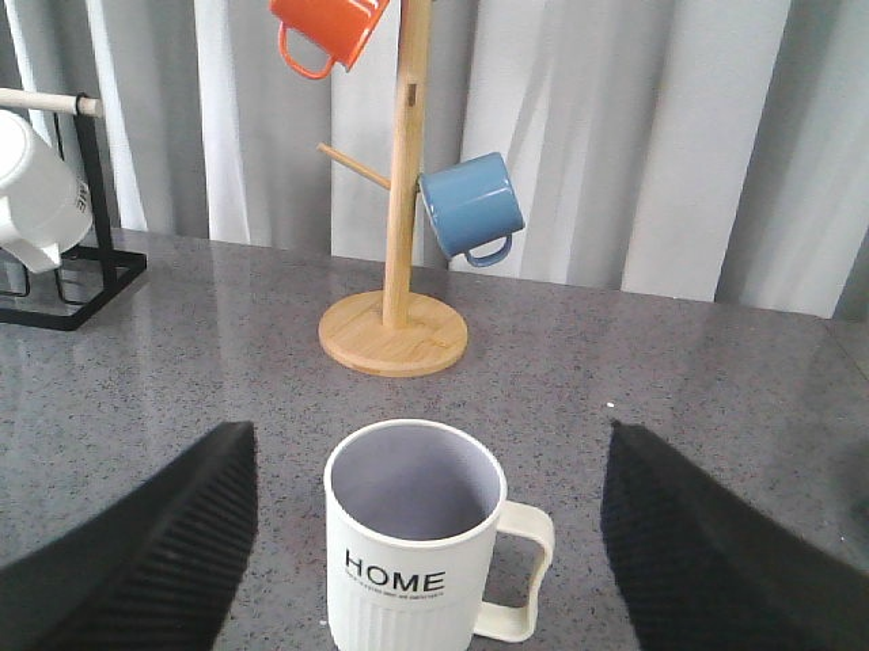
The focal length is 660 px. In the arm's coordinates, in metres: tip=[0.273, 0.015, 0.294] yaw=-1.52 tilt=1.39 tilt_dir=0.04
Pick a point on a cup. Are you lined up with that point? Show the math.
Cup: pixel (414, 559)
Where the gripper would land if it went straight down: below the image
Gap right in the image ~ -0.007 m
Gap up in the image ~ 0.099 m
Image right, in the arm's axes = (cos(yaw), sin(yaw)) = (cos(-1.52), sin(-1.52)) = (0.051, -0.999)
Image up, in the arm's axes = (-sin(yaw), cos(yaw)) = (0.999, 0.051)
Move = gap right * image right + gap up * image up = -0.007 * (0.051, -0.999) + 0.099 * (0.999, 0.051) = (0.099, 0.012) m
Goal = tip + move = (0.273, 0.015) + (0.099, 0.012) = (0.372, 0.027) m
Distance to move = sqrt(0.099**2 + 0.012**2) = 0.100 m
Lined up (within 0.02 m)? 0.100 >= 0.02, so no
